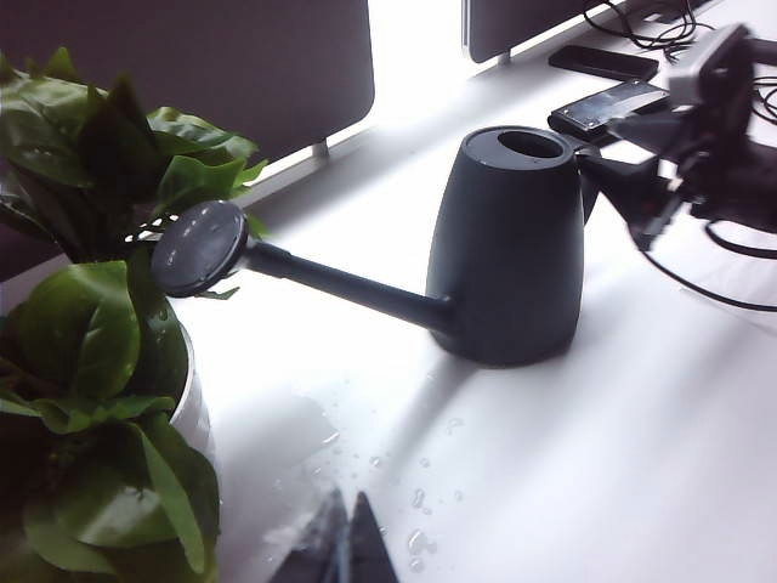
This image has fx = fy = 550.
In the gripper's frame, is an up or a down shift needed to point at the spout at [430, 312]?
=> down
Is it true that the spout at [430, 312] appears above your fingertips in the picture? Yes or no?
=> yes
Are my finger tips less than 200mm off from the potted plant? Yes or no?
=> yes
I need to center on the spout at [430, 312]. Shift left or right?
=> right
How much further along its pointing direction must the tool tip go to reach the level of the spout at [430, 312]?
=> 308mm
